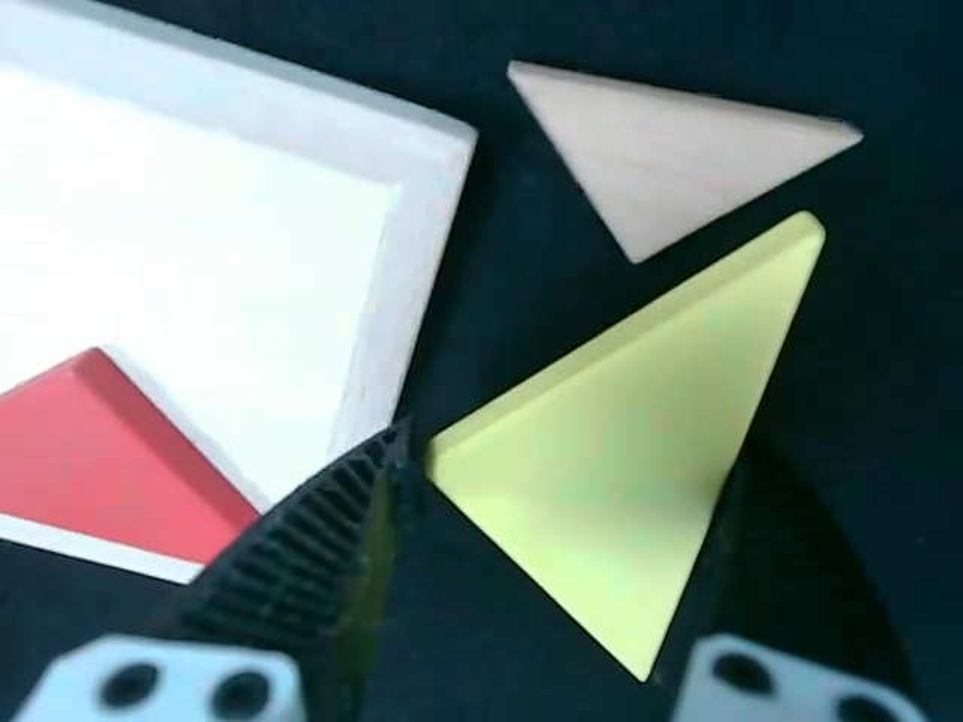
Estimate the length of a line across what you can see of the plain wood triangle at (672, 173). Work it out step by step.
Physical size ≈ 2.5 cm
Opposite edges: (658, 251), (687, 93)
Size in pixels = sqrt((687 - 658)^2 + (251 - 93)^2) = 161 px
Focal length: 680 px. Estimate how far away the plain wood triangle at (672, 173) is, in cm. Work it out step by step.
Depth = focal length * physical size / size in pixels = 680 * 2.5 / 161 = 10.6 cm
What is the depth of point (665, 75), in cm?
10.2
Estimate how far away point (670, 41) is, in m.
0.100
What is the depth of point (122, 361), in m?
0.138
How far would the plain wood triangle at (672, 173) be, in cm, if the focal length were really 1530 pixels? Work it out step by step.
Depth = focal length * physical size / size in pixels = 1530 * 2.5 / 161 = 23.8 cm
